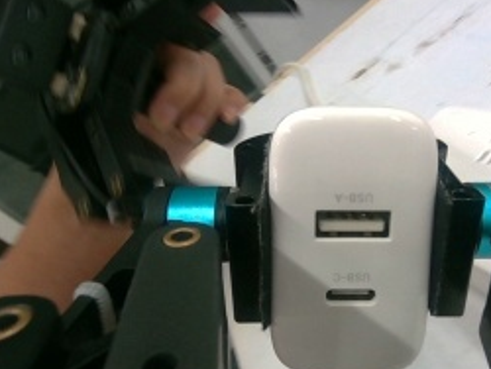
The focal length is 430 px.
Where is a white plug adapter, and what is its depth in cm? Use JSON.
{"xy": [352, 156], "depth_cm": 8.7}
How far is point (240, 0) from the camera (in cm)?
16.8
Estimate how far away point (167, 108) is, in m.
0.22
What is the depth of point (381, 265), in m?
0.09
